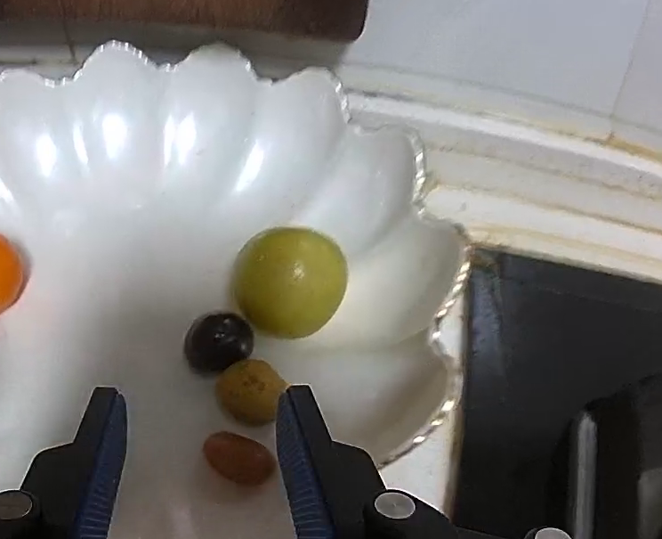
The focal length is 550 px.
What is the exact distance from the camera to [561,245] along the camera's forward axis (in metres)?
0.304

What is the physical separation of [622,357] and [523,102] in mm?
147

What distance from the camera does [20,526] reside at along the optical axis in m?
0.064

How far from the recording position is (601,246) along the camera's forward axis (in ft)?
1.011

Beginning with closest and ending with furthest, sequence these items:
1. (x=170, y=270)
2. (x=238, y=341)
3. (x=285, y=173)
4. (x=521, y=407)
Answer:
1. (x=238, y=341)
2. (x=521, y=407)
3. (x=170, y=270)
4. (x=285, y=173)

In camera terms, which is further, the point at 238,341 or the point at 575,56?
the point at 575,56

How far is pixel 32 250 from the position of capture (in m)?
0.257

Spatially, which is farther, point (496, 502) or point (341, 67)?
point (341, 67)

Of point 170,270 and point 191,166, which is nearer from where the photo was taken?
point 170,270

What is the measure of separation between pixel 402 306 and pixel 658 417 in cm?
11.6

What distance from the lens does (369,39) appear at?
279 millimetres

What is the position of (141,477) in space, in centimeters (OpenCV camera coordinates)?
(-7.1, 8.3, 19.6)

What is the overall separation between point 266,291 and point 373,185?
0.250ft

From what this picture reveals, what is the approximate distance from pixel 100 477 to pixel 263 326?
138 millimetres

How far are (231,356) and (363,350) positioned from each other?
0.054 metres

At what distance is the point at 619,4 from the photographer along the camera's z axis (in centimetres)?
23.3

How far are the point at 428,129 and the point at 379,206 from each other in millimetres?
79

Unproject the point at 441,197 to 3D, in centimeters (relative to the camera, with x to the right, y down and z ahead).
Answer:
(6.7, -4.1, 32.0)

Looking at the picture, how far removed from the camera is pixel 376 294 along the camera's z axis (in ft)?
0.774

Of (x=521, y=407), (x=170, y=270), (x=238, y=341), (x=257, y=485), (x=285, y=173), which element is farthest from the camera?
(x=285, y=173)

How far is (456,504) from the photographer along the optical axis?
0.208 meters

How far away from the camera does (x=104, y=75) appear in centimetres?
27.5

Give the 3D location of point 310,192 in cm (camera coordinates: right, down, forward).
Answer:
(-1.0, -3.8, 27.7)
